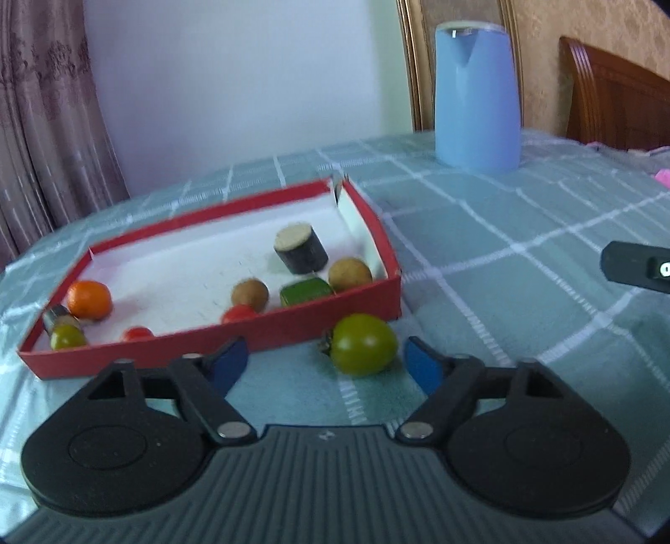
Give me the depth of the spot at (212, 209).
around 12.5 inches
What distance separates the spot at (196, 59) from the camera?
around 34.1 inches
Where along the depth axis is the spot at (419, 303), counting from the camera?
around 7.9 inches
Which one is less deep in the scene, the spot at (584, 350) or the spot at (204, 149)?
the spot at (584, 350)
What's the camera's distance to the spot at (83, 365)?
around 6.5 inches
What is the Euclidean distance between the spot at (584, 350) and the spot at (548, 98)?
around 44.4 inches
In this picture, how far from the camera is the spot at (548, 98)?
around 31.0 inches
